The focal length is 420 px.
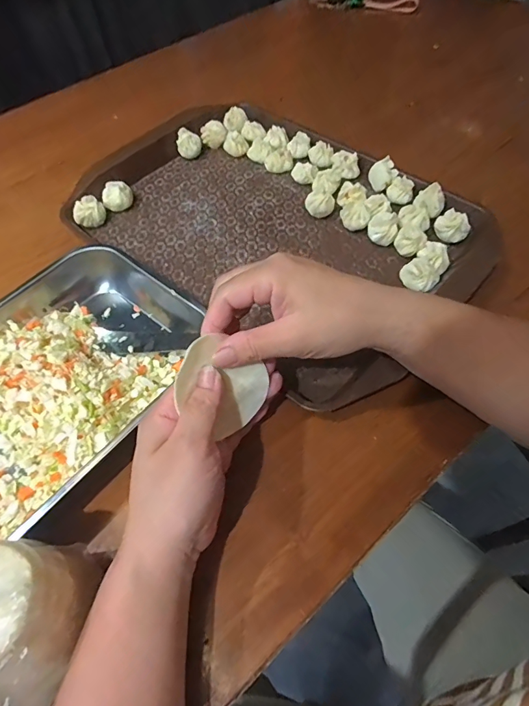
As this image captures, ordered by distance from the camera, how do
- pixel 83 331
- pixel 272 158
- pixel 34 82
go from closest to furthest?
pixel 83 331 → pixel 272 158 → pixel 34 82

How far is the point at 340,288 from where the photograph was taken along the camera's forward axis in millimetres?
252

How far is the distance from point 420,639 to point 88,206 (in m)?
0.633

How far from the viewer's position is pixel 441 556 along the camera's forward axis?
21.73 inches

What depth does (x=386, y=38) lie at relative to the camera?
808mm

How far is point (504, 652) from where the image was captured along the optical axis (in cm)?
47.0

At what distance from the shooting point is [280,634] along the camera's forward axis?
265 millimetres

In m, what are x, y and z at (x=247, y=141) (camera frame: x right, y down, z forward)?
(-0.022, -0.268, 0.527)

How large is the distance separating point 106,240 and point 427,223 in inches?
13.53

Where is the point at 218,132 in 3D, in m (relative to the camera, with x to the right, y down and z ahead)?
(-0.058, -0.277, 0.523)

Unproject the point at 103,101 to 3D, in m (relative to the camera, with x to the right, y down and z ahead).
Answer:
(-0.239, -0.372, 0.615)

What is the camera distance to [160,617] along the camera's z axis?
219 millimetres

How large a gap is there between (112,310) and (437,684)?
0.534m

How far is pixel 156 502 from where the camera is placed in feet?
0.743

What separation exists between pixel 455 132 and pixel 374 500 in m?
0.510

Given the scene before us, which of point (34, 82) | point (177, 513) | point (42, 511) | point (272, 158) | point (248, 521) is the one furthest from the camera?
point (34, 82)

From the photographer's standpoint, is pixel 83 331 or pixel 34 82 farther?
pixel 34 82

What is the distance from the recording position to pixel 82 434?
305 mm

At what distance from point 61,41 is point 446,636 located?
5.402 ft

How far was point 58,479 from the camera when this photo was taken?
0.993 ft

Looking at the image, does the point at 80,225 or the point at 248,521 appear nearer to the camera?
the point at 248,521

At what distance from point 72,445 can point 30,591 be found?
4.38 inches

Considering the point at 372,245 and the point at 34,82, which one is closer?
the point at 372,245
